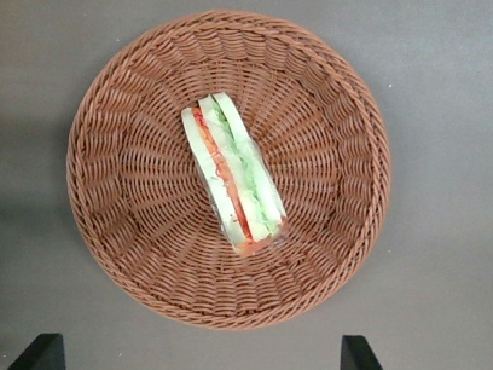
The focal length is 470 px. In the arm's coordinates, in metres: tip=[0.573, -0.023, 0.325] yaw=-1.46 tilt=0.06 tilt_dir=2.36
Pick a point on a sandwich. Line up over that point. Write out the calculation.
Sandwich: pixel (233, 172)
Spot straight below the gripper: (236, 204)
Error right in the image ≈ -0.003 m
Error up in the image ≈ 0.022 m
Image right, in the arm's axes = (cos(yaw), sin(yaw)) = (cos(-1.46), sin(-1.46)) = (0.111, -0.994)
Image up, in the arm's axes = (-sin(yaw), cos(yaw)) = (0.994, 0.111)
Move = error right * image right + error up * image up = -0.003 * (0.111, -0.994) + 0.022 * (0.994, 0.111) = (0.022, 0.005) m
Goal = tip + move = (0.573, -0.023) + (0.022, 0.005) = (0.595, -0.018) m
Length of the move = sqrt(0.022^2 + 0.005^2) = 0.023 m
Already lined up (within 0.02 m)? 0.023 >= 0.02, so no
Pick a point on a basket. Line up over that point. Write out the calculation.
Basket: pixel (128, 244)
Spot straight below the gripper: (236, 204)
Error right in the image ≈ -0.114 m
Error up in the image ≈ -0.062 m
Image right, in the arm's axes = (cos(yaw), sin(yaw)) = (cos(-1.46), sin(-1.46)) = (0.111, -0.994)
Image up, in the arm's axes = (-sin(yaw), cos(yaw)) = (0.994, 0.111)
Move = error right * image right + error up * image up = -0.114 * (0.111, -0.994) + (-0.062) * (0.994, 0.111) = (-0.074, 0.106) m
Goal = tip + move = (0.573, -0.023) + (-0.074, 0.106) = (0.499, 0.083) m
Length of the move = sqrt((-0.074)^2 + 0.106^2) = 0.129 m
Already lined up (within 0.02 m)? 0.129 >= 0.02, so no
